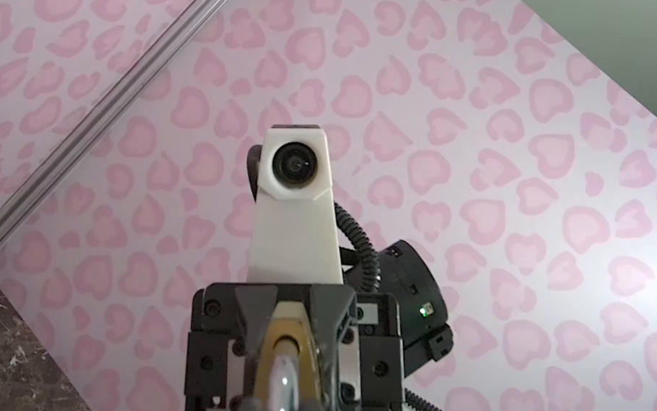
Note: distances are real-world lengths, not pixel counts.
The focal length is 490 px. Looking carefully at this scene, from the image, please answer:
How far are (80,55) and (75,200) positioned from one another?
0.266 meters

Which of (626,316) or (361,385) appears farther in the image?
(626,316)

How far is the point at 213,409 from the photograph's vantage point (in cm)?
23.7

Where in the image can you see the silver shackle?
[284,383]

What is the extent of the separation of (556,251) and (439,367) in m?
0.254

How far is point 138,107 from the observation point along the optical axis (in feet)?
2.693

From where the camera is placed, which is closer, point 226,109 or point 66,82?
point 66,82

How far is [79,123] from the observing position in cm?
78.2

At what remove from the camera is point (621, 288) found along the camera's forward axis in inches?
32.75

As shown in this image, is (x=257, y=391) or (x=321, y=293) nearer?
(x=257, y=391)

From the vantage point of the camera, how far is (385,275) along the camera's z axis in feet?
1.063

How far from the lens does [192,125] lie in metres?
0.824

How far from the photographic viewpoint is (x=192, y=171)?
2.707 ft

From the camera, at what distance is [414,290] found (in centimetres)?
32.2

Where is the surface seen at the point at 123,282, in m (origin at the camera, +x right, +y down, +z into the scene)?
(-0.357, 0.121, 0.821)

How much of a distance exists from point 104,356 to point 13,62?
0.477 meters

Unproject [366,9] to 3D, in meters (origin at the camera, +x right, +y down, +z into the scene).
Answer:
(0.062, -0.322, 0.834)

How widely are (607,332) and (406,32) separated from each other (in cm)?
54.3
